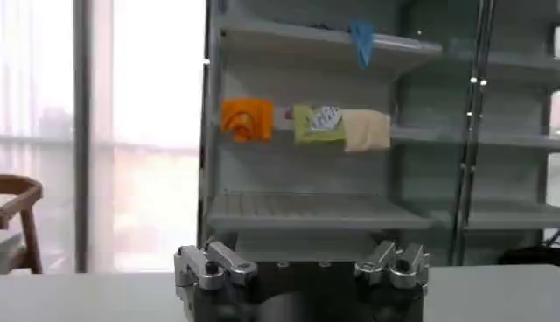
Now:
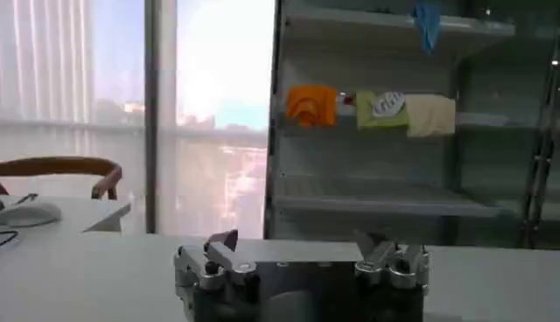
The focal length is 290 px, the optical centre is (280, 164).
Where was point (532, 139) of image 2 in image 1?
[458, 152]
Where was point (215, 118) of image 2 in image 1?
[155, 130]
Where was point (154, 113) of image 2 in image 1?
[86, 126]
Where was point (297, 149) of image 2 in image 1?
[240, 163]
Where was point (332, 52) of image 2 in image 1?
[274, 64]
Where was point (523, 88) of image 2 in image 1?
[449, 105]
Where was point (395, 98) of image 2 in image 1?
[331, 112]
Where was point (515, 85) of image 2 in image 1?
[443, 101]
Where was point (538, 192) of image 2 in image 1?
[465, 201]
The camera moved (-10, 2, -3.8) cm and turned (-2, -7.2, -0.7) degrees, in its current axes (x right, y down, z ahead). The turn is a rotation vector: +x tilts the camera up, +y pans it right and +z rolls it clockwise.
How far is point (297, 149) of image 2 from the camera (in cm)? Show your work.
In image 1: (240, 163)
Lens distortion: small
Corrected for the turn = (240, 163) rotated by (2, 7.2, 0.7) degrees = (277, 153)
Disparity in x = 277 − 297 = -20 px
Pixels from centre = 277 − 280 = -3 px
Depth = (focal length × move right − pixels from centre × move ahead) / disparity = (290 × (-10) − (-3) × (-3.8)) / (-20) = (-2900 − 11.4) / (-20) = -2911.4 / (-20) = 145.6 cm
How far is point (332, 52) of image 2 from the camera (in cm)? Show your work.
In image 1: (274, 64)
Lens distortion: small
Corrected for the turn = (274, 64) rotated by (2, 7.2, 0.7) degrees = (312, 52)
Disparity in x = 312 − 332 = -20 px
Pixels from centre = 312 − 280 = 32 px
Depth = (focal length × move right − pixels from centre × move ahead) / disparity = (290 × (-10) − 32 × (-3.8)) / (-20) = (-2900 − (-121.6)) / (-20) = -2778.4 / (-20) = 138.9 cm
